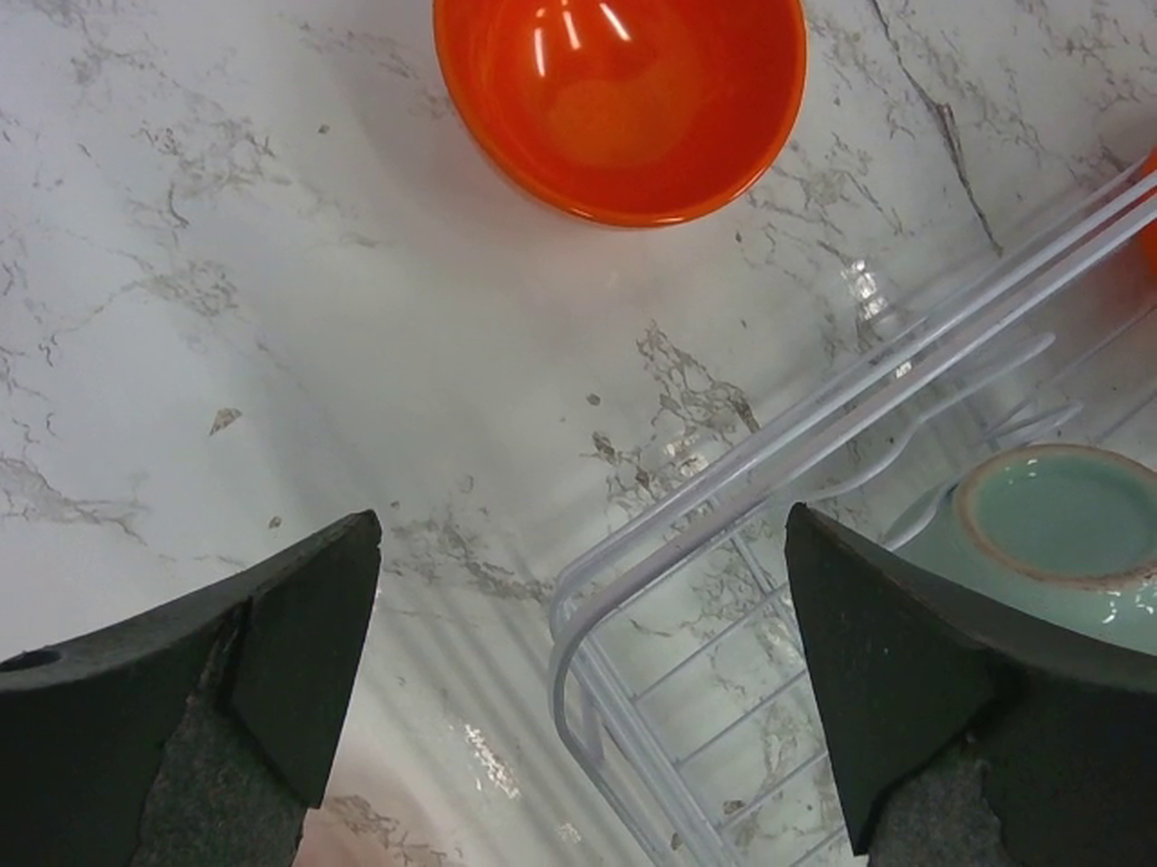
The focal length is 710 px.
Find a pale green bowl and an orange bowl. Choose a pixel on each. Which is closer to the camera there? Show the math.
Pale green bowl: at (1045, 531), depth ≈ 18.4 cm
Orange bowl: at (633, 112), depth ≈ 23.8 cm
Comparison: 18.4 < 23.8
Answer: pale green bowl
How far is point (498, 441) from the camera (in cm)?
25.4
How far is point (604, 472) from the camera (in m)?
0.263
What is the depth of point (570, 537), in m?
0.260
